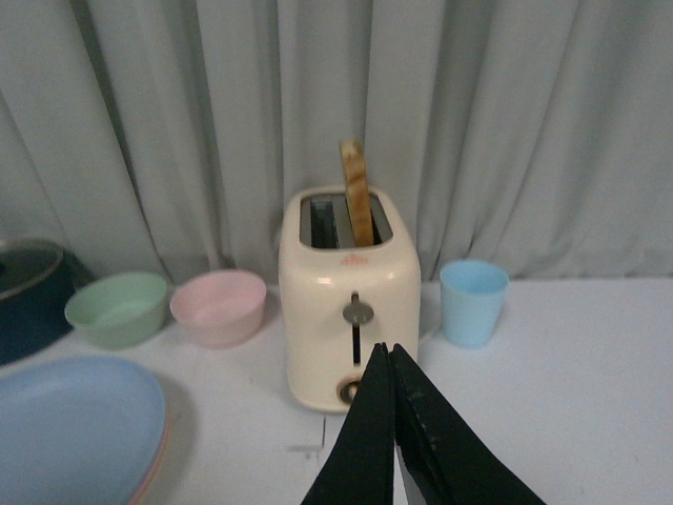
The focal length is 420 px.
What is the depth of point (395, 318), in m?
0.358
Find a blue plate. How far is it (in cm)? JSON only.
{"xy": [82, 420], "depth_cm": 40.5}
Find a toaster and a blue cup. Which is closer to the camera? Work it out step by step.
Toaster: pixel (349, 297), depth ≈ 34.1 cm
Blue cup: pixel (473, 283), depth ≈ 50.7 cm
Depths: 34.1 < 50.7
Answer: toaster
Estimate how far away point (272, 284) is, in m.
0.603
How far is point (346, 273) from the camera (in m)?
0.346
